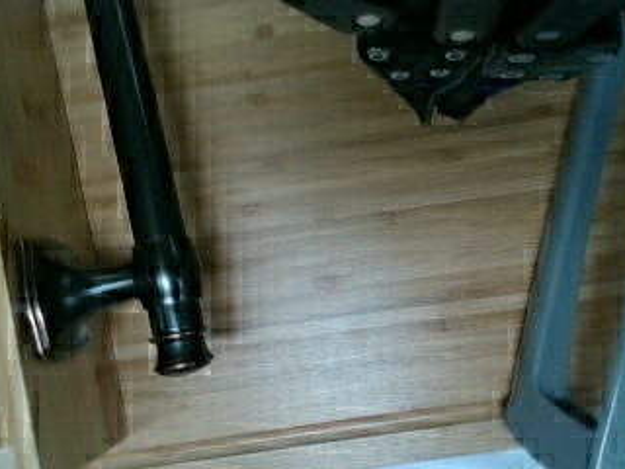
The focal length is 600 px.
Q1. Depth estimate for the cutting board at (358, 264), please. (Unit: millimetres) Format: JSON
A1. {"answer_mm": 310}

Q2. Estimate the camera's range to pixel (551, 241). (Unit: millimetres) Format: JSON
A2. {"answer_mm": 293}

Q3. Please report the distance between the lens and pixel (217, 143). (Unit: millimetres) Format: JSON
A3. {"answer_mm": 320}

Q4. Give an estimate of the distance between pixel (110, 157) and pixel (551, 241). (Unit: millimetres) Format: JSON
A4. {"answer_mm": 229}

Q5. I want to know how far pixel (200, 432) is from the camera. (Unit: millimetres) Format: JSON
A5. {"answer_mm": 309}

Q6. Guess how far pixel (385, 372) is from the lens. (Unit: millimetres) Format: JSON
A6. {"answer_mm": 305}

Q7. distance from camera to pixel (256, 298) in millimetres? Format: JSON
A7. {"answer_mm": 312}

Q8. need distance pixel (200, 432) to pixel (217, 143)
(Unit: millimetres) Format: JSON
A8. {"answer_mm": 150}

